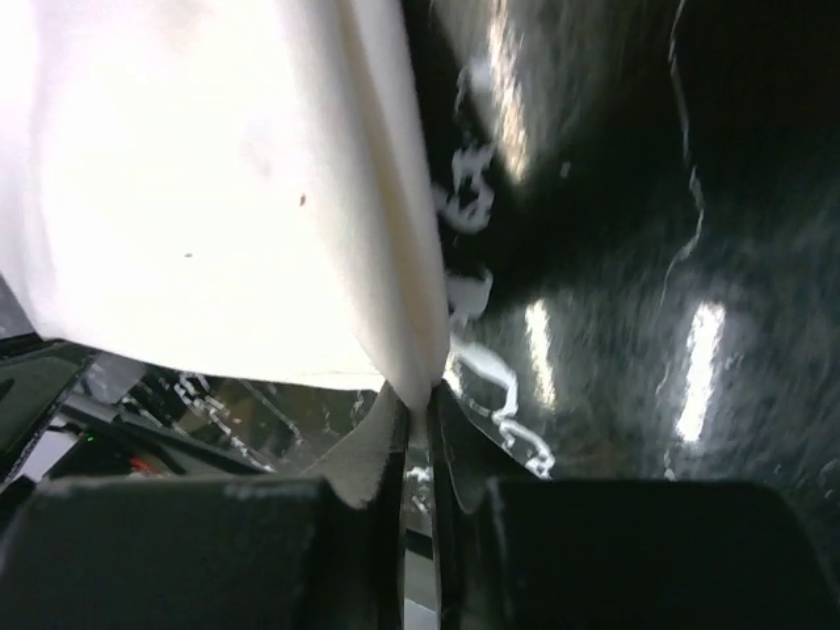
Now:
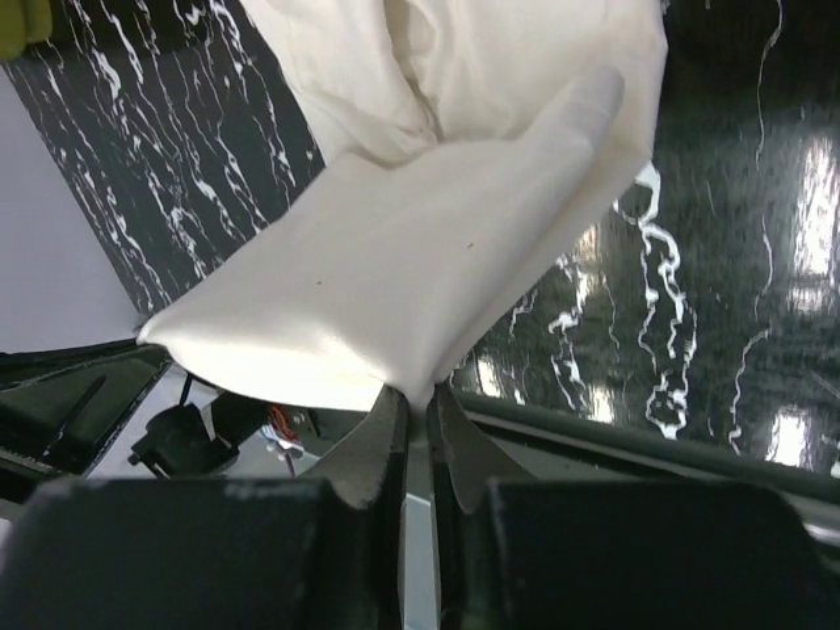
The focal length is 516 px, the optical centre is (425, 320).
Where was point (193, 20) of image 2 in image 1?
out of view
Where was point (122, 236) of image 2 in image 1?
out of view
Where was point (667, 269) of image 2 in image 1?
[538, 465]
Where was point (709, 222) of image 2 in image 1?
[590, 438]
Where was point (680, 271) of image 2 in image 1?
[555, 471]
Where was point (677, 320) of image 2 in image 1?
hidden
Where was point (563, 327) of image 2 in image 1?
[420, 478]
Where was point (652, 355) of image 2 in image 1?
hidden
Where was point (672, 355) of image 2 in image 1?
hidden
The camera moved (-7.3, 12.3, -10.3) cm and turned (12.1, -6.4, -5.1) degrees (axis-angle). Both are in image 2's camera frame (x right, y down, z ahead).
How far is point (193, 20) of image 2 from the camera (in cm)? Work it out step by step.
Match in image 1: out of view, so can't triangulate
Depth ≈ 37.6 cm
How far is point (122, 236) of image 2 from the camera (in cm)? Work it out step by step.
Match in image 1: out of view, so can't triangulate
Depth ≈ 64.3 cm
